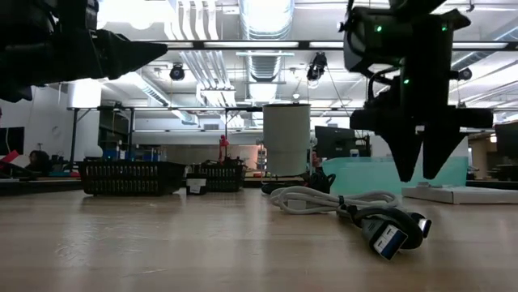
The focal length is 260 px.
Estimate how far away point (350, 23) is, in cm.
33.0
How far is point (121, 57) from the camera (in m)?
0.370
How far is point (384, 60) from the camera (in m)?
0.322
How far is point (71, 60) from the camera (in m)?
0.361
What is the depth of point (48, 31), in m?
0.383
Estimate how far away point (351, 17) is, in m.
0.327
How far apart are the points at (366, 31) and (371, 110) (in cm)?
8.9
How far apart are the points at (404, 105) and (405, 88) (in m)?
0.022
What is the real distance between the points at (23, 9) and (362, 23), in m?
0.445
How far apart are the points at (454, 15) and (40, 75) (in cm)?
54.3
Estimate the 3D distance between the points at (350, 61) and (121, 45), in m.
0.305
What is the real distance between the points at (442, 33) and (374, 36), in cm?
8.7
